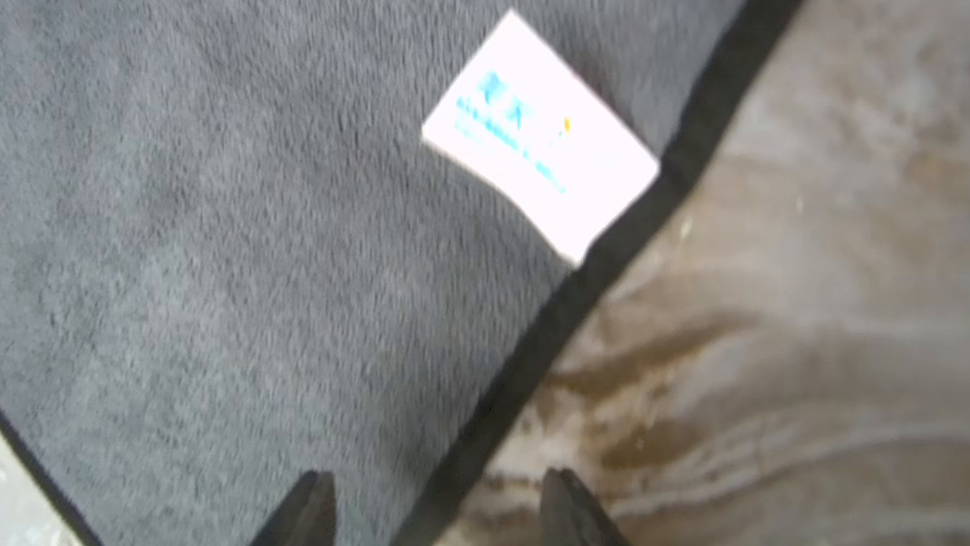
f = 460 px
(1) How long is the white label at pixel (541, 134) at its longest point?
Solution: 48mm
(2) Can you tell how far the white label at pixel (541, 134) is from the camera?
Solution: 104mm
